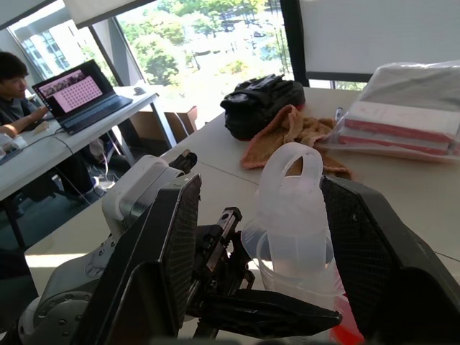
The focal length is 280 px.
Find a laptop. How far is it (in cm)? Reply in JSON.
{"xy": [79, 96], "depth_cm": 147.4}
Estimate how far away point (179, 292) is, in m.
0.068
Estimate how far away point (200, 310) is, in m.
0.151
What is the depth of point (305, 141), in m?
0.506
